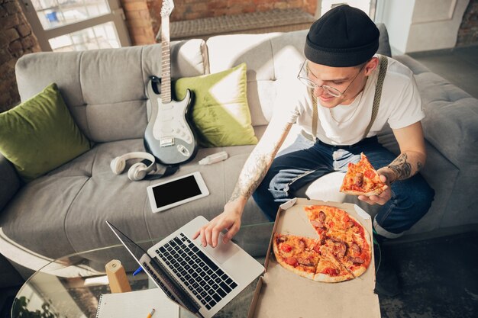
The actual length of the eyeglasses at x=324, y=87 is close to 16.2 centimetres.
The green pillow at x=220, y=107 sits 156.1 centimetres from the camera.
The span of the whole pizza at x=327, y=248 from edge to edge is 25.3 centimetres.
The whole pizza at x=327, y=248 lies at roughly 97.4 centimetres from the camera.
